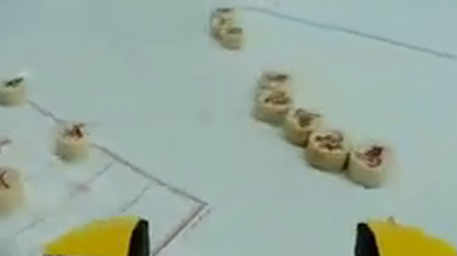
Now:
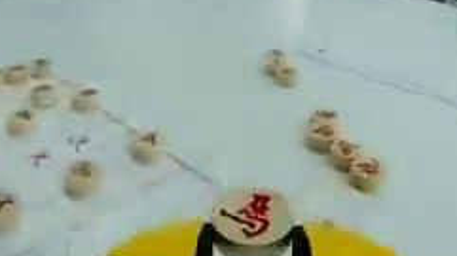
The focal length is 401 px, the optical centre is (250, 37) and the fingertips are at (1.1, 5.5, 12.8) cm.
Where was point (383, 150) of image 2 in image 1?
[345, 119]
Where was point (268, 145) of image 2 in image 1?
[214, 118]
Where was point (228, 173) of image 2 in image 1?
[166, 161]
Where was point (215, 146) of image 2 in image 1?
[151, 130]
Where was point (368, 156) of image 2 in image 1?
[330, 127]
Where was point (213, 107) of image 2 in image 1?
[151, 82]
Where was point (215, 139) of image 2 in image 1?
[152, 120]
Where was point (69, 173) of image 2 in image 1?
out of view
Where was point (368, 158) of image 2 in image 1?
[330, 130]
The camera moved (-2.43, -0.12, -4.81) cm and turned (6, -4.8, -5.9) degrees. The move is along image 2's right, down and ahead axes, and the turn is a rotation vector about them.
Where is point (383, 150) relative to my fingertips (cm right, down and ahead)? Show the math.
In image 1: (345, 119)
Lens distortion: too large to triangulate
Estimated depth ~ 30.7 cm
Right of the camera ~ 10.9 cm
Down from the camera ~ 9.3 cm
From the fingertips = (right, down, depth) - fingertips = (10.9, 9.3, 30.7) - (1.1, 5.5, 12.8) = (9.8, 3.8, 17.9) cm
Between the fingers? no
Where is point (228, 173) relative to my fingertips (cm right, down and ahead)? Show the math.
In image 1: (166, 161)
Lens distortion: too large to triangulate
Estimated depth ~ 26.7 cm
Right of the camera ~ -1.5 cm
Down from the camera ~ 9.5 cm
From the fingertips = (right, down, depth) - fingertips = (-1.5, 9.5, 26.7) - (1.1, 5.5, 12.8) = (-2.6, 4.0, 13.9) cm
Between the fingers? no
